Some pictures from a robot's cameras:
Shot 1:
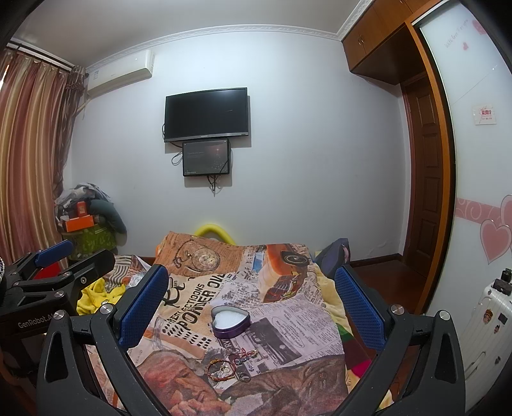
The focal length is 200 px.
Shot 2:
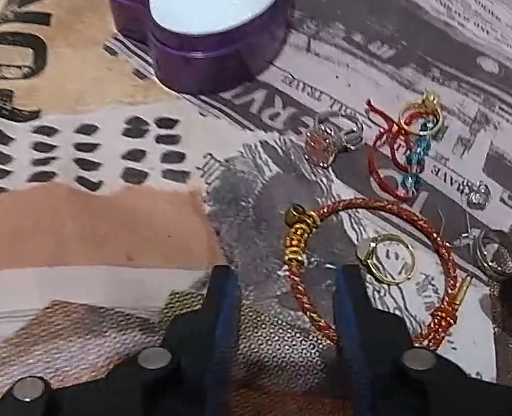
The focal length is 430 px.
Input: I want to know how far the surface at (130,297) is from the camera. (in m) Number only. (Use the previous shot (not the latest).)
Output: 0.08
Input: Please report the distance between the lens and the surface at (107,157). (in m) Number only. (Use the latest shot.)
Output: 0.16
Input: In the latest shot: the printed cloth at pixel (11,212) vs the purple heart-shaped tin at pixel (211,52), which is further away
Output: purple heart-shaped tin
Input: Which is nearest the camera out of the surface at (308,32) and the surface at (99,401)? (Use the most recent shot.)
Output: surface at (99,401)
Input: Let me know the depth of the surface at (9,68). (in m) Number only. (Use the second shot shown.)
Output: 0.18
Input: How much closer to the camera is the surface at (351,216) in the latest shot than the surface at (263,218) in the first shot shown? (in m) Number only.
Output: 1.56
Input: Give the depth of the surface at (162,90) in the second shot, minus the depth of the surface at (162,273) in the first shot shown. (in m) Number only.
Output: 0.08
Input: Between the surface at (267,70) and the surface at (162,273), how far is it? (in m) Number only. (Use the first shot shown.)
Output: 1.92
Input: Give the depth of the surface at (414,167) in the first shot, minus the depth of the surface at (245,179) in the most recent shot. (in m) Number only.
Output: 1.33
